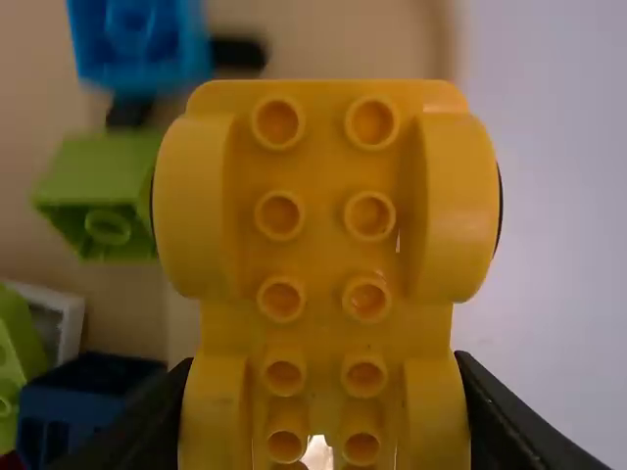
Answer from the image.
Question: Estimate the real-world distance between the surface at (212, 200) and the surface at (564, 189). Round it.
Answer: roughly 0.12m

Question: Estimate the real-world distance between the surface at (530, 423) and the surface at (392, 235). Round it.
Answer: roughly 0.04m

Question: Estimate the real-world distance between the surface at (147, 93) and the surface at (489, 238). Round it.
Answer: roughly 0.11m

